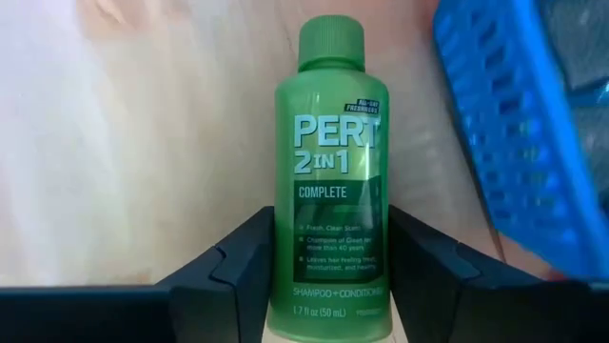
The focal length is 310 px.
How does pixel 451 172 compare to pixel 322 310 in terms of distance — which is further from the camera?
pixel 451 172

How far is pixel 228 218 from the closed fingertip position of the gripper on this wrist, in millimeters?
41

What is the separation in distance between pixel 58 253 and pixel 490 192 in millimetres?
159

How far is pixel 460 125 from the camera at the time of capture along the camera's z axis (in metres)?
0.12

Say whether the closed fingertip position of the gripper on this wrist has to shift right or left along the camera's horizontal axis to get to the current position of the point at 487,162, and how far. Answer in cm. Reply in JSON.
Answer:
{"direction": "right", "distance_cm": 5.0}

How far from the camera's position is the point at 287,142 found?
86 mm

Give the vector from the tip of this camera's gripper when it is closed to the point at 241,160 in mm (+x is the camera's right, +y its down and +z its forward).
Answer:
(-35, -23, 13)

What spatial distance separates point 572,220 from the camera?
6.7cm

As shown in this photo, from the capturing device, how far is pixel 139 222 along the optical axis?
4.68 inches

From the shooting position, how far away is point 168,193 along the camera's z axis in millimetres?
120

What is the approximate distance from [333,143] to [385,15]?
7.6 centimetres

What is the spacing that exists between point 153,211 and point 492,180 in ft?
0.40

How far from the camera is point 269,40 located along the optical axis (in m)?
0.12

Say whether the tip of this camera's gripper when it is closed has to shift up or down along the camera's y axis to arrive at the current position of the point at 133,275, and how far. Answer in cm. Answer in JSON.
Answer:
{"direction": "down", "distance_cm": 2.1}

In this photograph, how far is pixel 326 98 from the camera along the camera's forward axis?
83 mm

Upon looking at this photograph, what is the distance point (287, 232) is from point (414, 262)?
3.3 cm

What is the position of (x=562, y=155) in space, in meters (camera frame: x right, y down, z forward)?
(0.054, -0.003, 0.064)

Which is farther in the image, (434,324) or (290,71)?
(290,71)

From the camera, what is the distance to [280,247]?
0.09m

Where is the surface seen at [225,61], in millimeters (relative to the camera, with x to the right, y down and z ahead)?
(-31, -44, 124)

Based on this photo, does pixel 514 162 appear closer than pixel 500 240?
Yes

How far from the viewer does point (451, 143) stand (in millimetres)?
125

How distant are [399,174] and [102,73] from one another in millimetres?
124

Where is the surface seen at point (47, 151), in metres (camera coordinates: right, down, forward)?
(-0.099, -0.008, 0.119)
